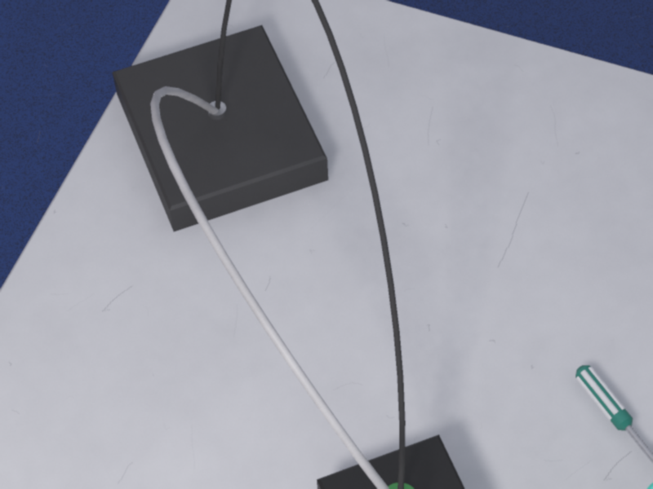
viewer distance to the surface at [60, 169] - 203.1cm.
camera range to the screwdriver at [610, 404] - 107.9cm.
measured depth of the surface at [200, 169] - 116.8cm.
the surface at [313, 178] distance from lens - 118.5cm.
the surface at [387, 297] depth (from camera) - 114.2cm.
the surface at [273, 196] depth from viewpoint - 118.4cm.
real distance the screwdriver at [610, 404] to the surface at [360, 275] - 18.9cm.
